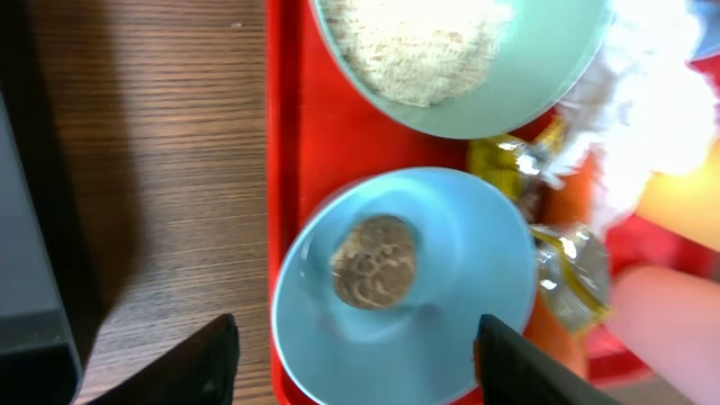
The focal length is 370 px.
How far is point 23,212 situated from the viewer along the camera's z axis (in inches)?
5.83

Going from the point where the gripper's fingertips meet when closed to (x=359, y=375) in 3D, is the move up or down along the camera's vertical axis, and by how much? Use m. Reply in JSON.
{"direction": "down", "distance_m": 0.051}

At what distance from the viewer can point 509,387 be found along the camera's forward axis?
0.07m

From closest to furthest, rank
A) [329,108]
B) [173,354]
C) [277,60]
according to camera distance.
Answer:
1. [173,354]
2. [277,60]
3. [329,108]

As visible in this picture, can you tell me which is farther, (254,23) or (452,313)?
(452,313)

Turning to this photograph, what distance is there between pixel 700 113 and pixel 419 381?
180 mm

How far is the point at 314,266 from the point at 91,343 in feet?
0.32

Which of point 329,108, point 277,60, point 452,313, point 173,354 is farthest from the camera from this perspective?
point 452,313

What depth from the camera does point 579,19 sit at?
145 millimetres

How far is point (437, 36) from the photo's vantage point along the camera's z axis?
15.8 centimetres

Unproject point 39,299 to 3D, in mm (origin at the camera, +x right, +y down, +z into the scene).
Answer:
(-141, 42, 159)

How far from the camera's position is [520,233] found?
0.16m

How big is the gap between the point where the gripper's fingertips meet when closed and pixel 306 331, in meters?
0.09

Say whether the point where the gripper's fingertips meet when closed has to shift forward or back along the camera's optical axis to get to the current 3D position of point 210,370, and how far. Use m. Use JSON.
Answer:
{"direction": "back", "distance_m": 0.017}

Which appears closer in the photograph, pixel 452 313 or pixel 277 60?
pixel 277 60

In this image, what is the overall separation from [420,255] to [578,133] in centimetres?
9.7

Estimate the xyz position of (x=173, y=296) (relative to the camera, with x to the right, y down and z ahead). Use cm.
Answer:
(-9.1, 4.5, 17.7)

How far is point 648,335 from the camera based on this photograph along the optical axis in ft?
0.71

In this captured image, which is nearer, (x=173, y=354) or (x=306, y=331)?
(x=173, y=354)

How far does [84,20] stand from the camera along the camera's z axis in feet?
0.46

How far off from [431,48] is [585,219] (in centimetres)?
12.9

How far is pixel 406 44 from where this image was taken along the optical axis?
0.15 m

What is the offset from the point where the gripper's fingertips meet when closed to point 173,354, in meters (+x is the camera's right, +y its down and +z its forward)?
(-0.035, -0.004, -0.025)

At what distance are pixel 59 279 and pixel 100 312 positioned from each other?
2.01 inches

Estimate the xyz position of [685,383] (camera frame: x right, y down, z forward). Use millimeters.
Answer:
(178, 98, 198)

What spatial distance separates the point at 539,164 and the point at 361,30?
0.10 meters

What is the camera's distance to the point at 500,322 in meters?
0.09
